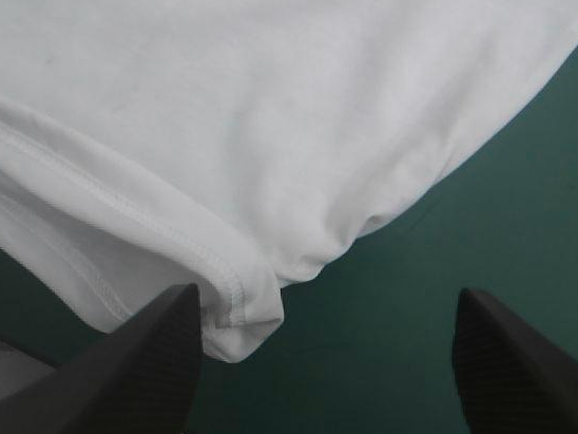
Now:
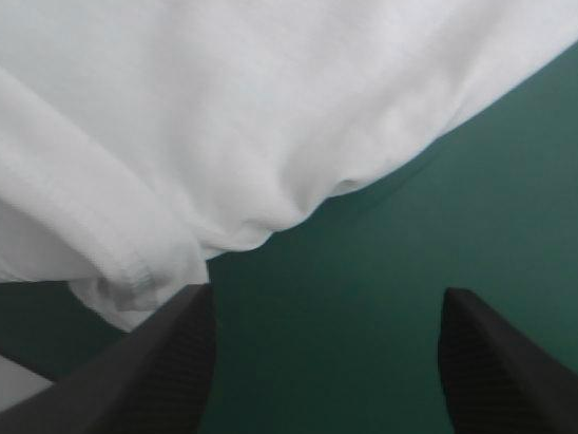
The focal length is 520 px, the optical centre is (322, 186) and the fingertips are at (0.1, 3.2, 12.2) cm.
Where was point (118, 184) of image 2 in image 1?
[216, 228]
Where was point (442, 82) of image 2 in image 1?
[434, 141]
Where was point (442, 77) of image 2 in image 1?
[433, 137]
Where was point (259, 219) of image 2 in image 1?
[312, 255]
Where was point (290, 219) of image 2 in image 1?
[335, 252]
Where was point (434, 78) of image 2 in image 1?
[427, 139]
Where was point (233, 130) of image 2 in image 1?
[287, 193]
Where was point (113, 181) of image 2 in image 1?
[213, 226]
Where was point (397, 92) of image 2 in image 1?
[402, 152]
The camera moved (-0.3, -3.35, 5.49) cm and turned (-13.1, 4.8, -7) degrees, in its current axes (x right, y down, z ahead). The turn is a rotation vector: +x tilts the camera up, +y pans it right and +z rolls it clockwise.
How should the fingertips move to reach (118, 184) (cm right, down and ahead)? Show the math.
Match in image 1: (216, 228)
Lens distortion: small
With the camera's turn undone = (216, 228) rotated by (13.1, -4.8, 7) degrees = (171, 92)
Disparity in y = 92 - 184 = -92 px
Pixels from centre = 92 - 186 = -94 px
Depth = (focal length · move down - pixels from centre · move ahead) / disparity = (520 · (-3.35) - (-94) · 5.49) / (-92) = (-1742 - (-516.06)) / (-92) = -1225.94 / (-92) = 13.3 cm
Right of the camera = (x - centre x) · depth / focal length = (118 - 322) · 13.3 / 520 = -5.2 cm
Down from the camera = (y - centre y) · depth / focal length = (184 - 186) · 13.3 / 520 = -0.1 cm
From the fingertips = (right, down, depth) - fingertips = (-5.2, -0.1, 13.3) - (0.1, 3.2, 12.2) = (-5.3, -3.3, 1.1) cm
Between the fingers? no
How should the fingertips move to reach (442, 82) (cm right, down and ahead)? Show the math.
Match in image 1: (434, 141)
Lens distortion: small
With the camera's turn undone = (434, 141) rotated by (13.1, -4.8, 7) degrees = (405, 31)
Disparity in y = 31 - 82 = -51 px
Pixels from centre = 31 - 186 = -155 px
Depth = (focal length · move down - pixels from centre · move ahead) / disparity = (520 · (-3.35) - (-155) · 5.49) / (-51) = (-1742 - (-850.95)) / (-51) = -891.05 / (-51) = 17.5 cm
Right of the camera = (x - centre x) · depth / focal length = (442 - 322) · 17.5 / 520 = 4.0 cm
Down from the camera = (y - centre y) · depth / focal length = (82 - 186) · 17.5 / 520 = -3.5 cm
From the fingertips = (right, down, depth) - fingertips = (4.0, -3.5, 17.5) - (0.1, 3.2, 12.2) = (3.9, -6.7, 5.3) cm
Between the fingers? no
